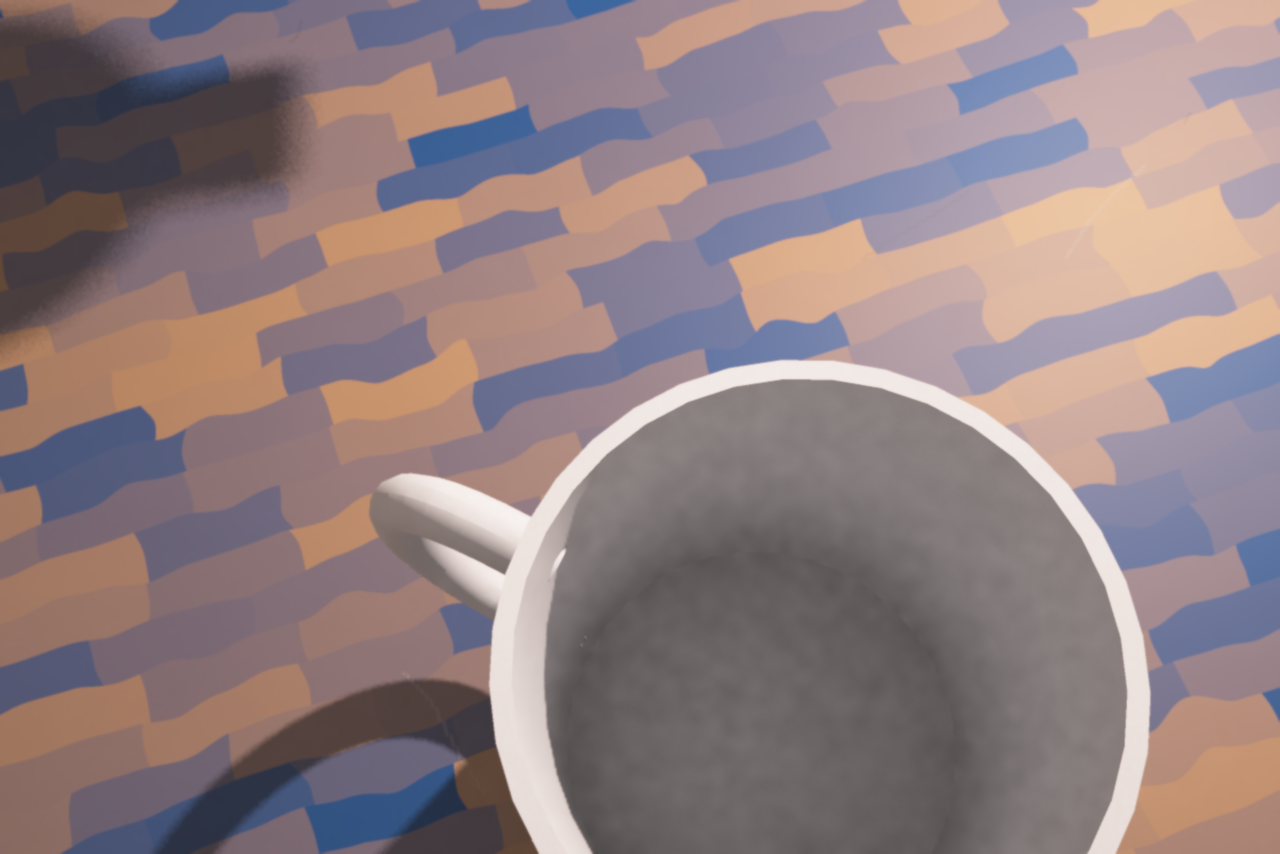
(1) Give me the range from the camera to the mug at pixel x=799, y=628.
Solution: 26.9 cm
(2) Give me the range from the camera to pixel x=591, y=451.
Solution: 17.6 cm
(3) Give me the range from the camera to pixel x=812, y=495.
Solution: 23.2 cm
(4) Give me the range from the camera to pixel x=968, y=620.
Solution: 23.1 cm
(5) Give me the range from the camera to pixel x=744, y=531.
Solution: 25.9 cm
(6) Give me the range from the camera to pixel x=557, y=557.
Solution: 18.8 cm
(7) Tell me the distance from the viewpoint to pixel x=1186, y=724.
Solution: 26.4 cm
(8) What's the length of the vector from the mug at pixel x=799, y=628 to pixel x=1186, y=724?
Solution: 8.7 cm
